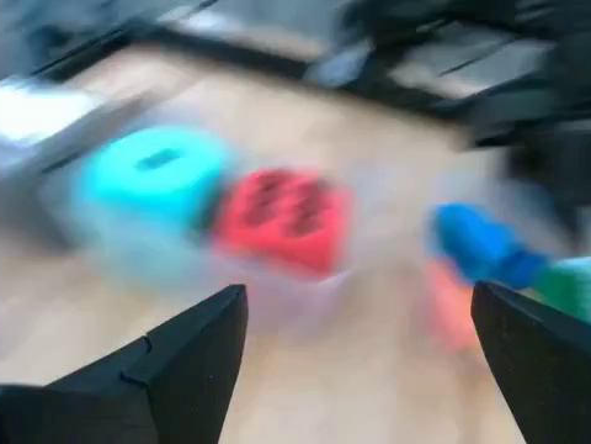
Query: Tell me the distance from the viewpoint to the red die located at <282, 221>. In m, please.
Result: 0.255
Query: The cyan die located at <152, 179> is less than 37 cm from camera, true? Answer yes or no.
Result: Yes.
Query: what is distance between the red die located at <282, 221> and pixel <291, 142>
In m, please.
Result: 0.242
